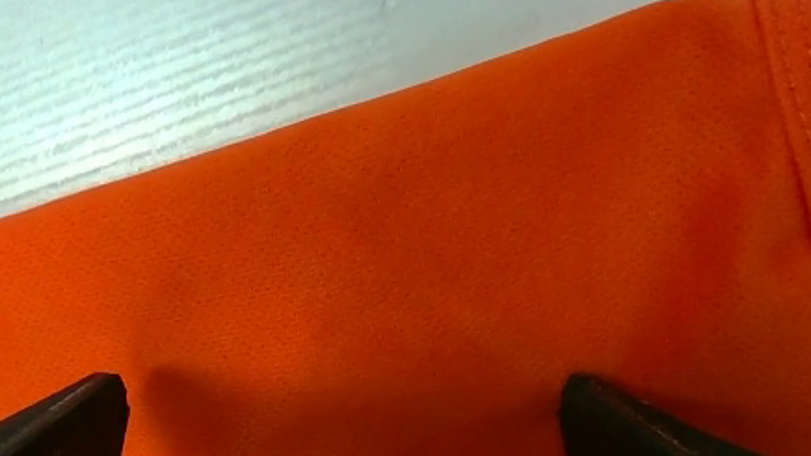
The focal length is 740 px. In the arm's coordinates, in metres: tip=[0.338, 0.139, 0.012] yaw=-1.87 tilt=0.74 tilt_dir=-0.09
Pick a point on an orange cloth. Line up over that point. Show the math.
Orange cloth: pixel (343, 309)
Spot straight below the gripper: (339, 391)
Error right in the picture ~ 0.003 m
Error up in the picture ~ 0.018 m
Picture right, in the arm's axes = (cos(yaw), sin(yaw)) = (cos(-1.87), sin(-1.87)) = (-0.295, -0.956)
Picture up, in the arm's axes = (-sin(yaw), cos(yaw)) = (0.956, -0.295)
Move = error right * picture right + error up * picture up = 0.003 * (-0.295, -0.956) + 0.018 * (0.956, -0.295) = (0.016, -0.008) m
Target = tip + move = (0.338, 0.139) + (0.016, -0.008) = (0.354, 0.131) m
Distance to move = sqrt(0.016**2 + (-0.008)**2) = 0.018 m
Lined up before the move (within 0.02 m)? 0.018 < 0.02, so yes
